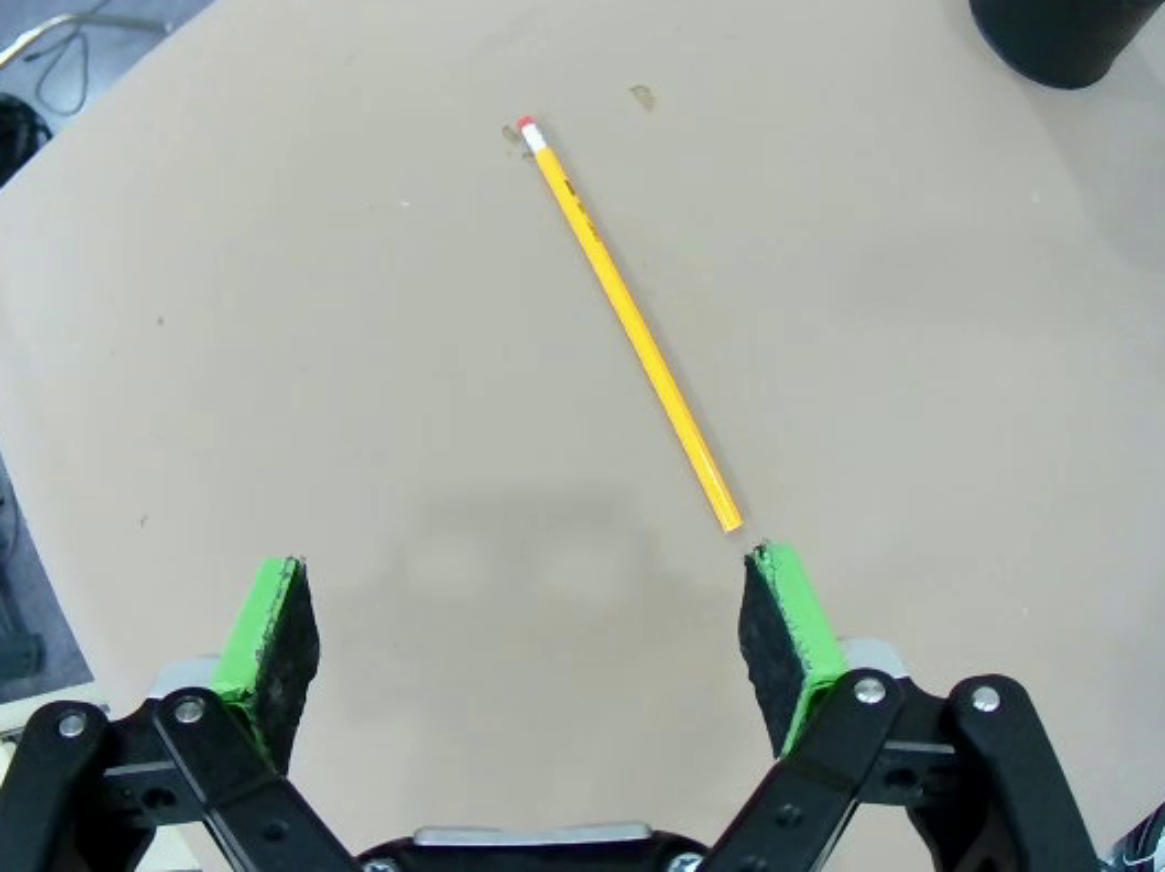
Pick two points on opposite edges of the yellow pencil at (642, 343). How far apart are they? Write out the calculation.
Actual size: about 18.5 cm
Endpoints: (528, 117), (736, 528)
Size in pixels = sqrt((736 - 528)^2 + (528 - 117)^2) = 461 px
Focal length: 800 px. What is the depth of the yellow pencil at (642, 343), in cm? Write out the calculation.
Distance = focal length * actual size / size in pixels = 800 * 18.5 / 461 = 32.1 cm
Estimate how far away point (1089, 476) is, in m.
0.26
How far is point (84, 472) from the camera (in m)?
0.36
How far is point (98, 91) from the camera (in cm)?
151.4
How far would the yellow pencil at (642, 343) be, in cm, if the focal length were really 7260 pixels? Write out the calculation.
Distance = focal length * actual size / size in pixels = 7260 * 18.5 / 461 = 291.3 cm
